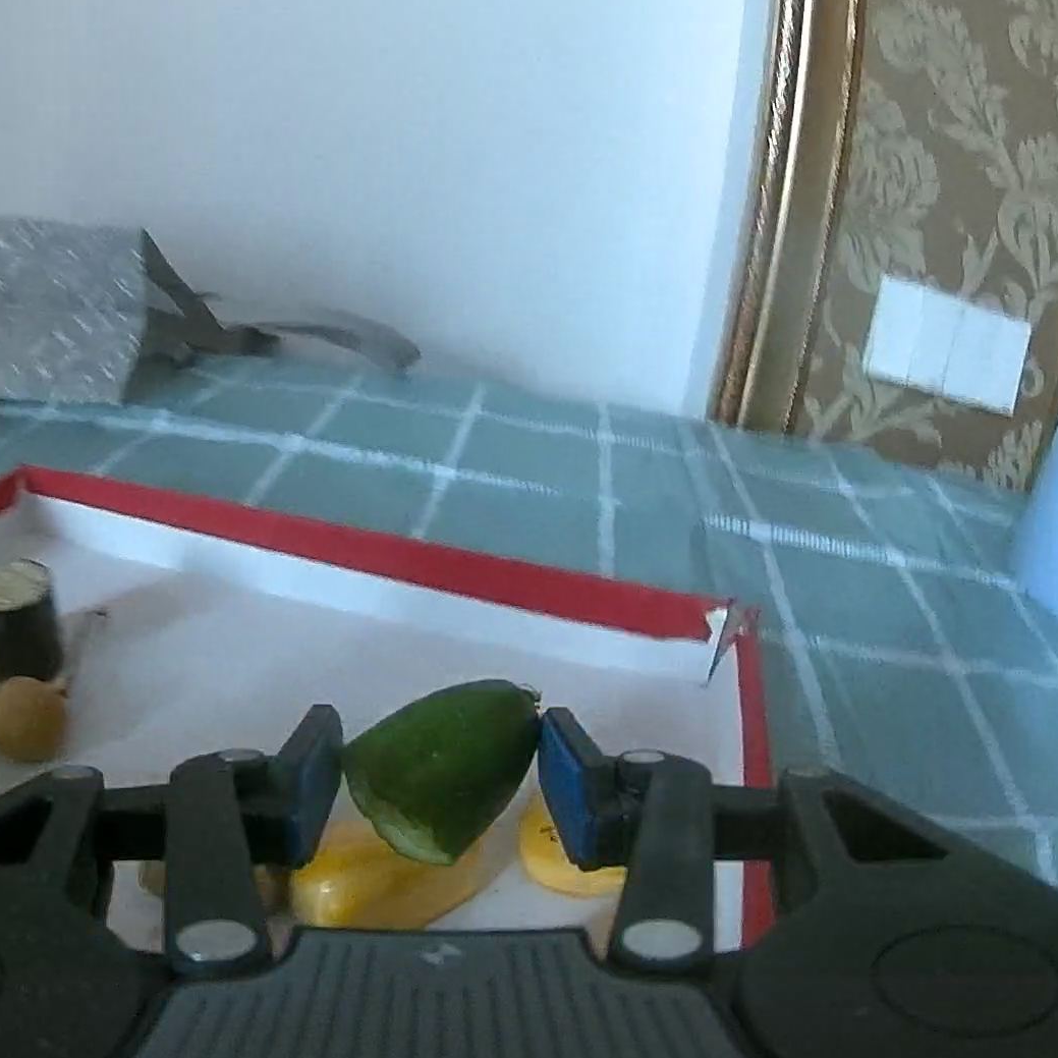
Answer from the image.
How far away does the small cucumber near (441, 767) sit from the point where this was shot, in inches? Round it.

5

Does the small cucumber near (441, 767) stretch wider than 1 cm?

yes

